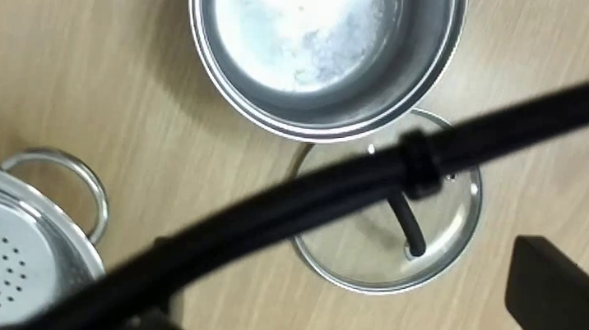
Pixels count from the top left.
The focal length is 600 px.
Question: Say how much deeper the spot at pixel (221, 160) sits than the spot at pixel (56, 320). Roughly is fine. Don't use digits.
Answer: forty centimetres

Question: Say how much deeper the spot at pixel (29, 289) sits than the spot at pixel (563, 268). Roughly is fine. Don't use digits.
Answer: thirty-three centimetres

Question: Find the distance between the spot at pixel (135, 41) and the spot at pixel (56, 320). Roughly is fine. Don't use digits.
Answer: thirty-nine centimetres

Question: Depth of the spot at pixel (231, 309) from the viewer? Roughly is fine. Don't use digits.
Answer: fifty-four centimetres

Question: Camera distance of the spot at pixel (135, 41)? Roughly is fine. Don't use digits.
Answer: forty-six centimetres

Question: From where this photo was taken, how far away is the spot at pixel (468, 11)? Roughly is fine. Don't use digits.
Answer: fifty centimetres

